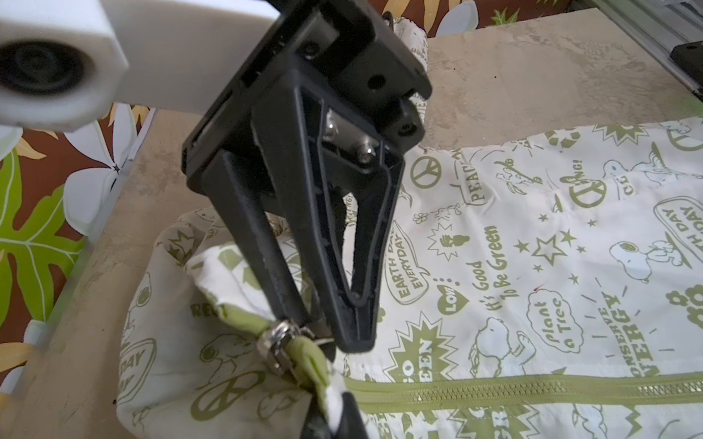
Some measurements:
**What is the distance between the camera and pixel <75, 383>? Reply in plain English.**
I'd say 28.4 cm.

**Say how far pixel <650, 303> is from pixel <663, 253>. Reply in plain English.**
roughly 4.9 cm

**Where along the depth axis is pixel <307, 179>, counting from the camera? Reply in plain English.**
Maybe 10.0 cm.

**Which is closest to the camera between pixel <663, 253> and pixel <37, 230>? Reply in plain English.**
I'd say pixel <663, 253>.

